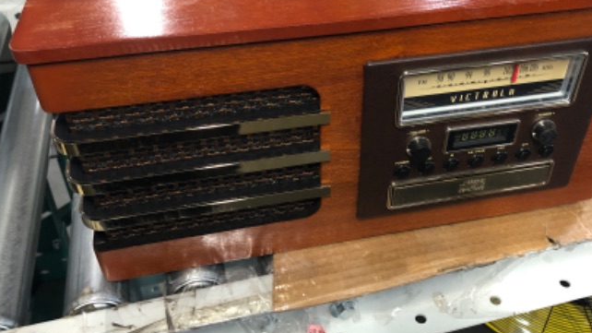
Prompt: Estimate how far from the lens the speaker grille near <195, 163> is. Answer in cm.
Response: 61

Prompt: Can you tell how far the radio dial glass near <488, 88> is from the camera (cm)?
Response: 64

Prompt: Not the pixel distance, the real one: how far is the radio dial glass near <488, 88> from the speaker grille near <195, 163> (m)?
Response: 0.21

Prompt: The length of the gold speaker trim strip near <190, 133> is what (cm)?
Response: 18

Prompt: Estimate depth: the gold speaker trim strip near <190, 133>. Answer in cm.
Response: 59

